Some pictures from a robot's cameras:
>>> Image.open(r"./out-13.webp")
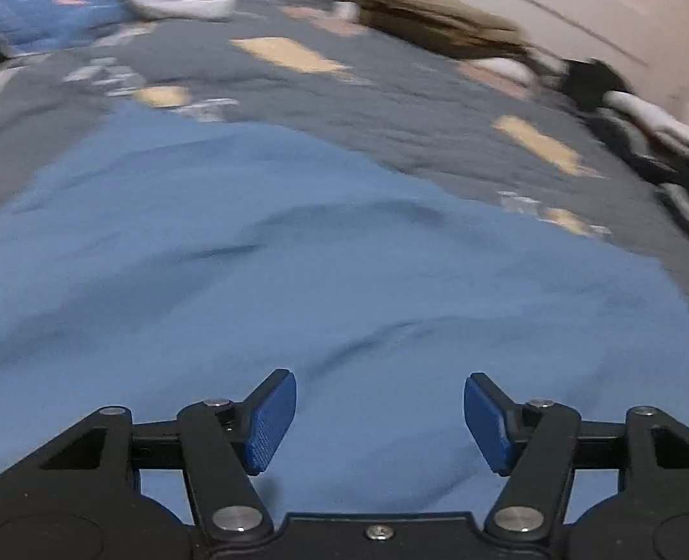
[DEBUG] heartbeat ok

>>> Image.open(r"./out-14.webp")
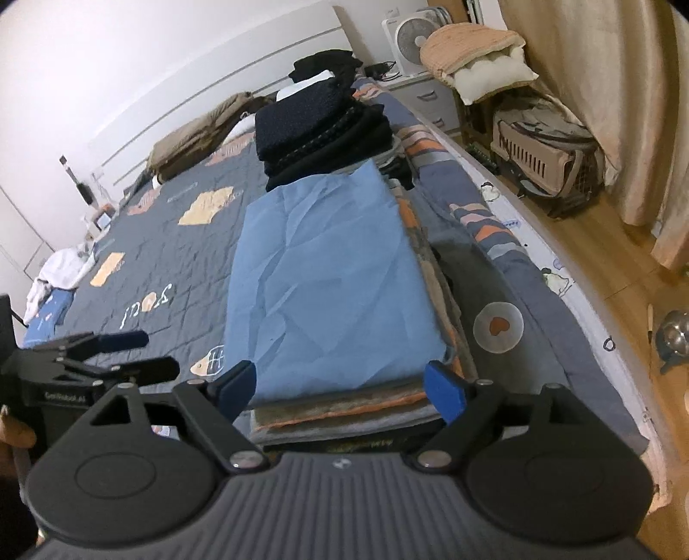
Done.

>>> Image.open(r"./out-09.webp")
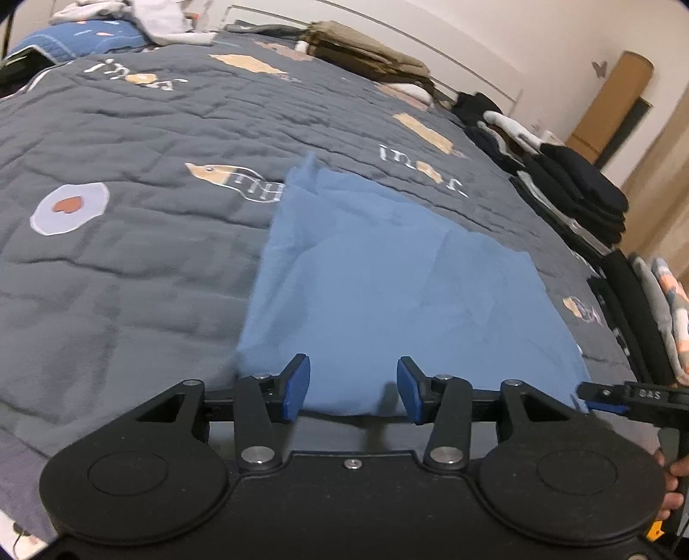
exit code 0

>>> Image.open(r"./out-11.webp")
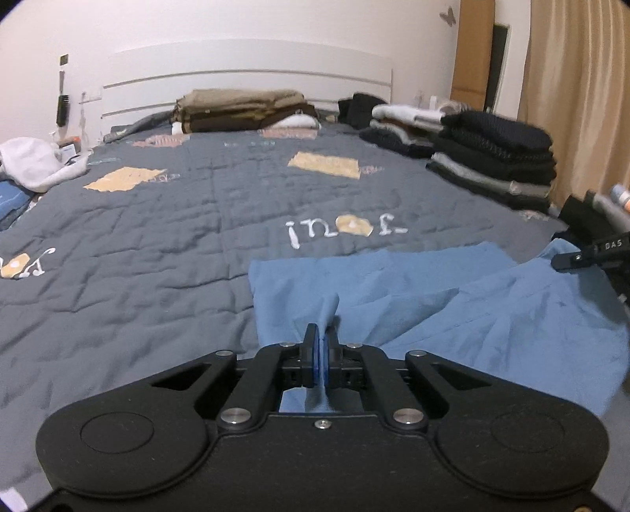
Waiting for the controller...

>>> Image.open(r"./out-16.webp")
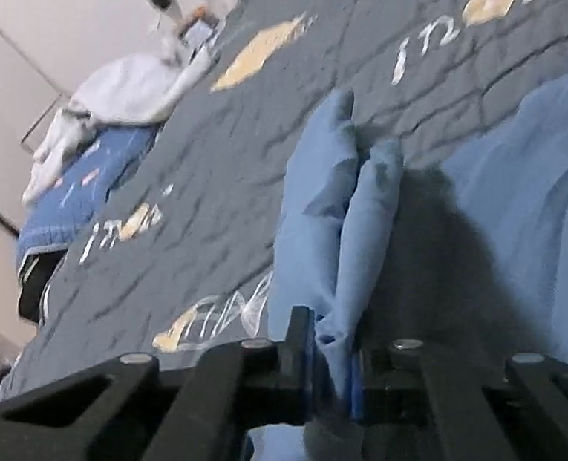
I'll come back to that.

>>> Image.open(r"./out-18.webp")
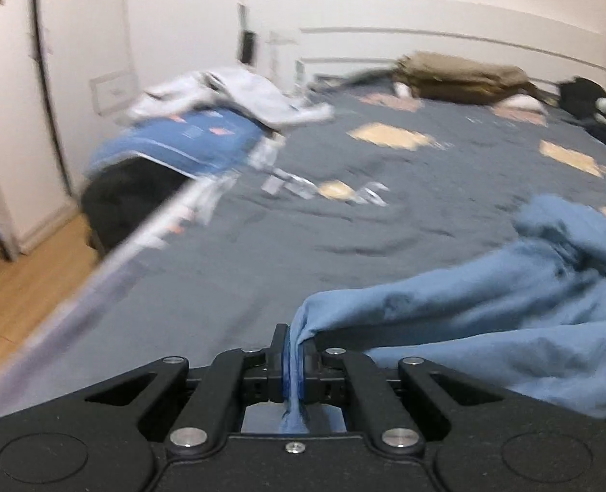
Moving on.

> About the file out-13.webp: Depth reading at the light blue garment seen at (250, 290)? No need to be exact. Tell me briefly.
Depth: 0.30 m.
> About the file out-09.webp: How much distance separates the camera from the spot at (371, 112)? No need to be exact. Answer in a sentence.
It's 0.73 m away.
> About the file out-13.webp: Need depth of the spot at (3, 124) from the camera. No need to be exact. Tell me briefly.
About 0.36 m from the camera.
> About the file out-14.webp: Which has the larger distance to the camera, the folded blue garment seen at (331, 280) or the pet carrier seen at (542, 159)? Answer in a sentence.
The farther one is the pet carrier.
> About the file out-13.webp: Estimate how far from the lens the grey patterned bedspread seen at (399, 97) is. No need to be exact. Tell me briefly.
Roughly 0.82 m.
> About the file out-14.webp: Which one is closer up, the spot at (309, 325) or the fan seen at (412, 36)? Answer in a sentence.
The spot at (309, 325) is closer to the camera.
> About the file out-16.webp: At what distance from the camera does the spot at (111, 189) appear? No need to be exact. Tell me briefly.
Estimated at 1.05 m.
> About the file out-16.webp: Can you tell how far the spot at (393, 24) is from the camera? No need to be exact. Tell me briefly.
0.57 m, roughly.
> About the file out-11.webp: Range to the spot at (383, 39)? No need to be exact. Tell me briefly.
About 1.44 m from the camera.
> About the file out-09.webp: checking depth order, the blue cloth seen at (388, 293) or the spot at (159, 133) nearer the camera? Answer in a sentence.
That would be the blue cloth seen at (388, 293).
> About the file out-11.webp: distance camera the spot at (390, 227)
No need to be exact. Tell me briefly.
About 0.45 m from the camera.
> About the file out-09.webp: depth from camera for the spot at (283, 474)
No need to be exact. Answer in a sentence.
The depth is 0.06 m.
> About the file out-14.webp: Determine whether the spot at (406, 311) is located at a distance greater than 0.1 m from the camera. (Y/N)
Y
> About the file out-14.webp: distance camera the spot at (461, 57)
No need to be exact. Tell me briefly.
Looks like 0.83 m.
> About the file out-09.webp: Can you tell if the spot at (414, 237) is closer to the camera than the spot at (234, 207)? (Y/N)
N
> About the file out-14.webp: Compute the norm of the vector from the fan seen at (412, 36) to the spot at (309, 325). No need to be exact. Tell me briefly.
Close to 1.40 m.
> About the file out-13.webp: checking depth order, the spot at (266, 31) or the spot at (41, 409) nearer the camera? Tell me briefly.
the spot at (41, 409)
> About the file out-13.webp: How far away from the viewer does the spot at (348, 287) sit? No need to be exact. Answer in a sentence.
I'd say 0.33 m.
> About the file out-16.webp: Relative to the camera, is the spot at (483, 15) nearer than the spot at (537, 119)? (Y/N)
N
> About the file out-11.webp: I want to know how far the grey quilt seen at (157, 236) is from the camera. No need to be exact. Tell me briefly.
Close to 0.36 m.
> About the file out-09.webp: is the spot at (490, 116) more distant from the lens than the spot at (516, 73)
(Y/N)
N
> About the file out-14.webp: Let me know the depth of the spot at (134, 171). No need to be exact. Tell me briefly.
1.58 m or so.
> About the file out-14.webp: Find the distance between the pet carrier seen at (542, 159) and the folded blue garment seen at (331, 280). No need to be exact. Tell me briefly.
Around 0.88 m.
